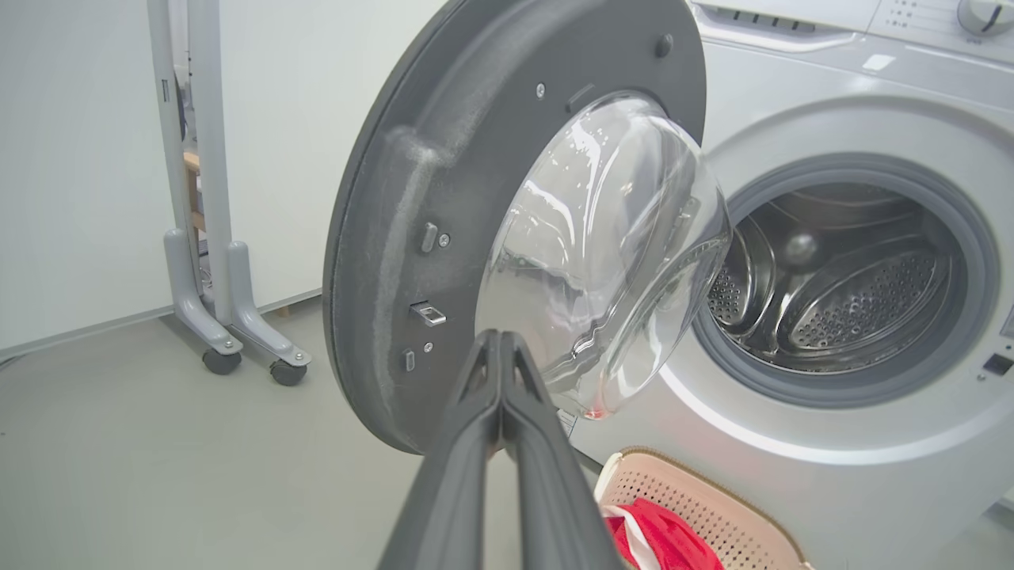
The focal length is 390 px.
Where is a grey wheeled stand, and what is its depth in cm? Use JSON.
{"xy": [219, 357], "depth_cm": 70.9}
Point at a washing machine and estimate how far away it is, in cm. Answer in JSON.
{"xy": [769, 309], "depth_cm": 83.6}
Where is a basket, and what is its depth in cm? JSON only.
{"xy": [751, 543], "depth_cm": 57.3}
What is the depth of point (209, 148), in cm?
64.9
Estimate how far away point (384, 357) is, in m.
0.21
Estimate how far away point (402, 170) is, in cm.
18.4
